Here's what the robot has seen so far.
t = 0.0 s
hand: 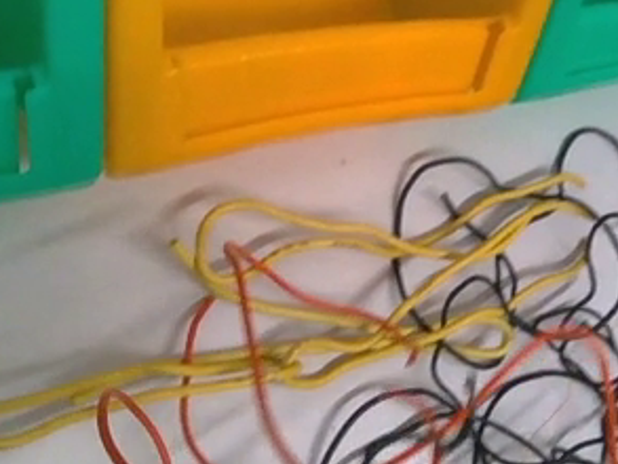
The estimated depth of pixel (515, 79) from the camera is 231mm.
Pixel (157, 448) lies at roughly 204mm from the camera.
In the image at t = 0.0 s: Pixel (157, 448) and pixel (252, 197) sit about 70mm from each other.
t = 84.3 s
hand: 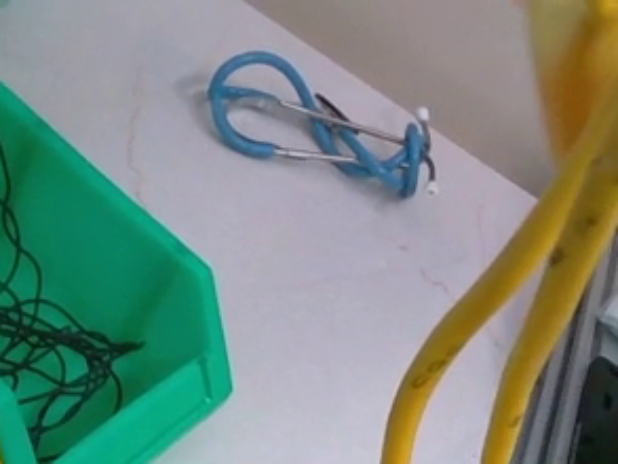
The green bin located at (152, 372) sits 399mm from the camera.
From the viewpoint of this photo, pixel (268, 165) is 587mm away.
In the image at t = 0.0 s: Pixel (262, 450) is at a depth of 216mm.
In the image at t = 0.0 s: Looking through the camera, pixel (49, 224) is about 203mm away.
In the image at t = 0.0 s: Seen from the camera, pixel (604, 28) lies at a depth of 246mm.
